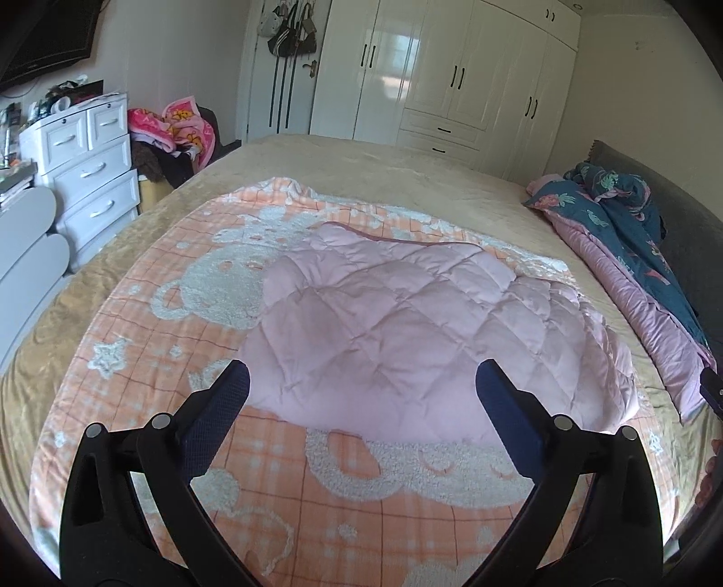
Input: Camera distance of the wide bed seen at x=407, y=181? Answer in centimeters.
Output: Roughly 95.6 cm
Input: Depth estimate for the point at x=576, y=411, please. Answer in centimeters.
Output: Roughly 23.5 cm
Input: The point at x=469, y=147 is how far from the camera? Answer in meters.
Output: Roughly 2.216 m
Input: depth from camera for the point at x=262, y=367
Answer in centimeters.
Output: Roughly 22.1 cm
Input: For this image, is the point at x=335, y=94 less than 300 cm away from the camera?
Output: Yes
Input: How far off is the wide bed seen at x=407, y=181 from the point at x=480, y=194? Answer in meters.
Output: Roughly 0.362 m
